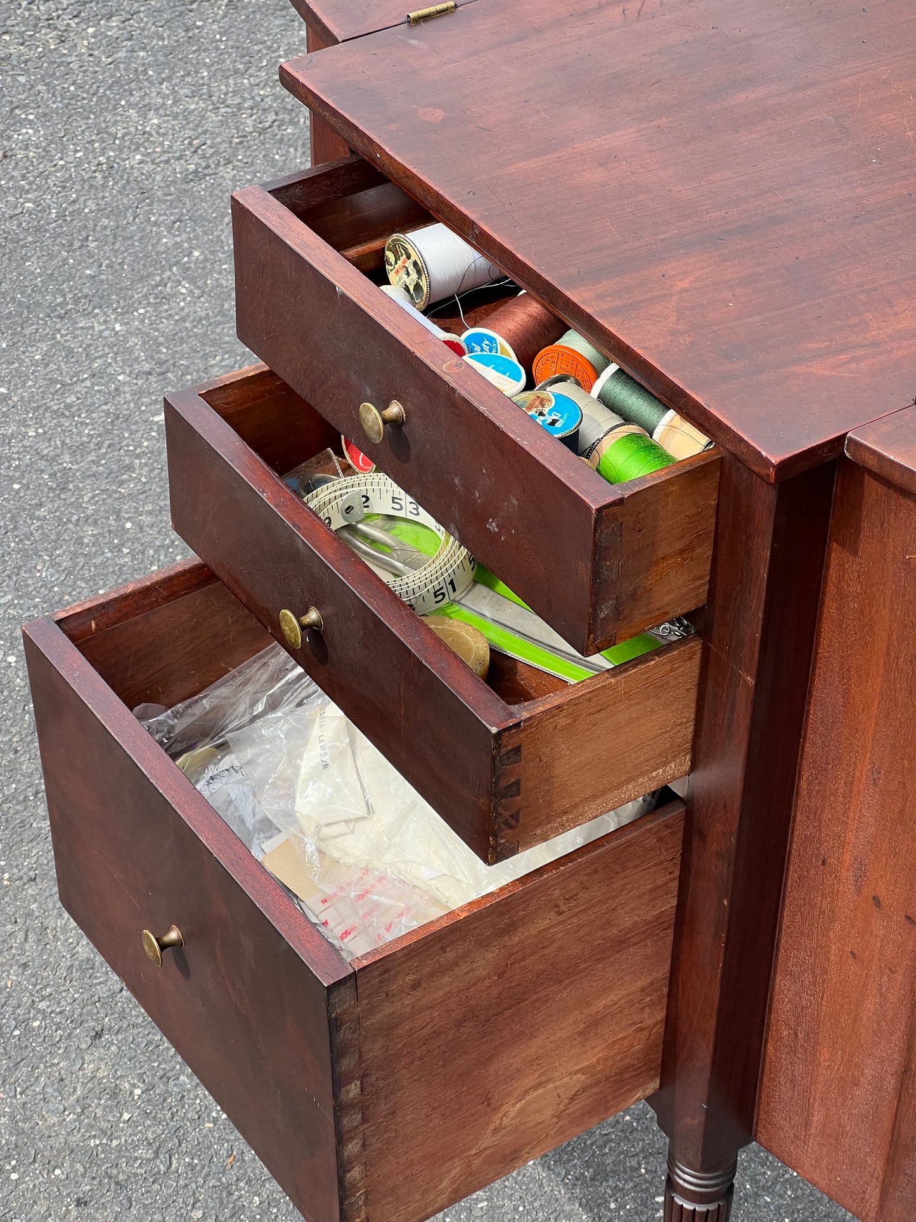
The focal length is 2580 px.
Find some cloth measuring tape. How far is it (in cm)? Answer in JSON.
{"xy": [399, 505], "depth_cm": 135.2}
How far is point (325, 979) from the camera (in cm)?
113.2
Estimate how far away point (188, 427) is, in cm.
127.5
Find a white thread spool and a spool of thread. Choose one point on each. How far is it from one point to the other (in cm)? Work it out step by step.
White thread spool: pixel (436, 266), depth ≈ 127.6 cm
Spool of thread: pixel (649, 413), depth ≈ 123.0 cm
Difference across the image ≈ 12.7 cm
Depth difference = 127.6 - 123.0 = 4.6 cm
Distance = √(difference across the image² + depth difference²) = √(12.7² + 4.6²) = 13.5 cm
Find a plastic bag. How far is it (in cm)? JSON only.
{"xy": [333, 806], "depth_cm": 136.0}
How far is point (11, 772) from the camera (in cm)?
174.5
